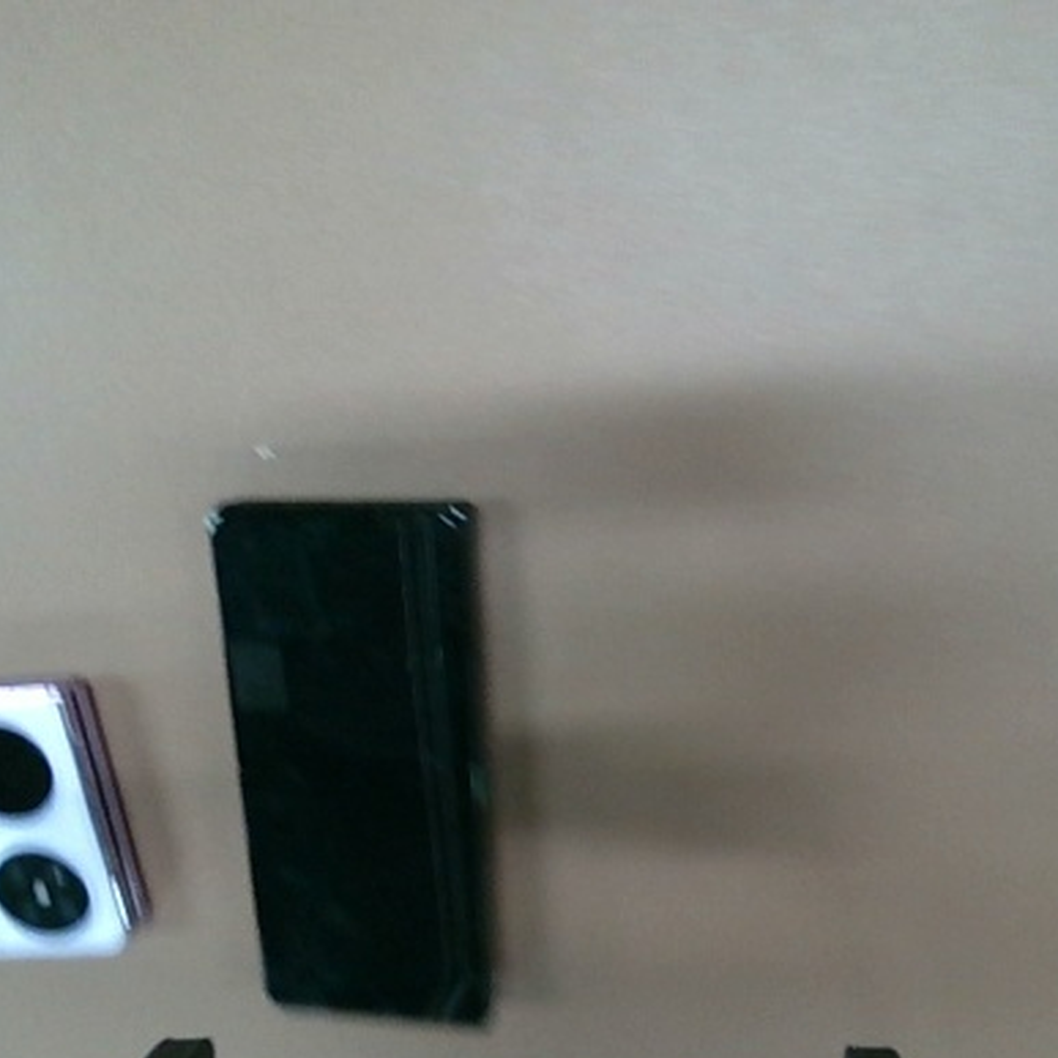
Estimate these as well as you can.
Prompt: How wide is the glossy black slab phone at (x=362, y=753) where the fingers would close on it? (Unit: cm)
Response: About 7.1 cm.

